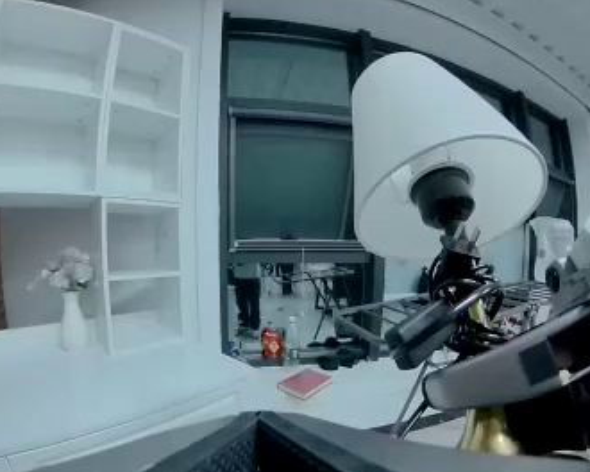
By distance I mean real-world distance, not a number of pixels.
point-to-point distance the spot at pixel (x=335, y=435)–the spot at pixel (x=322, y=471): 19 millimetres
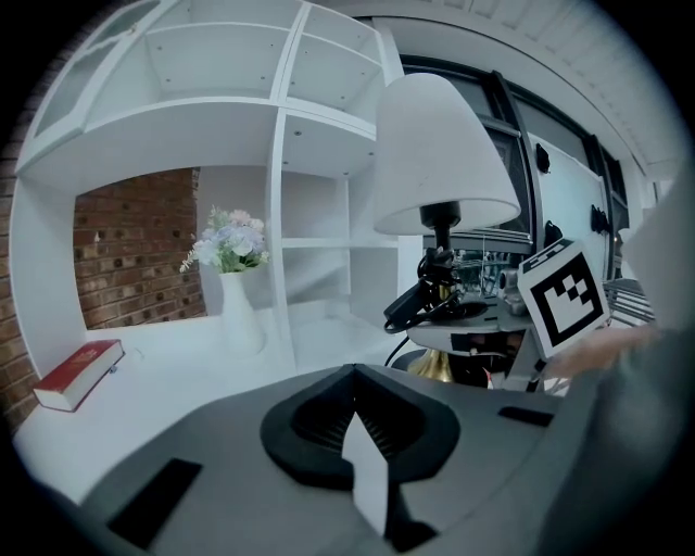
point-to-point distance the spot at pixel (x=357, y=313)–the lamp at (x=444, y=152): 499 millimetres
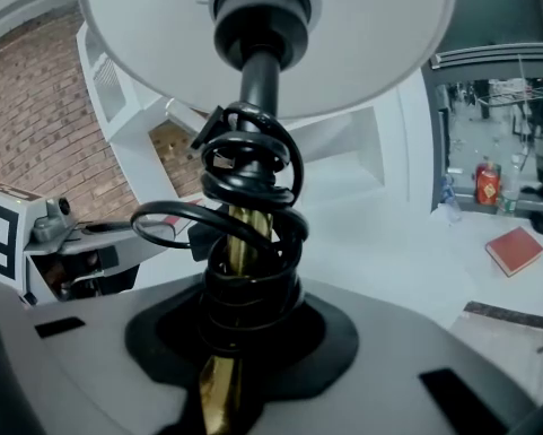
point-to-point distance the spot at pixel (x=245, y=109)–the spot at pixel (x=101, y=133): 1148 millimetres
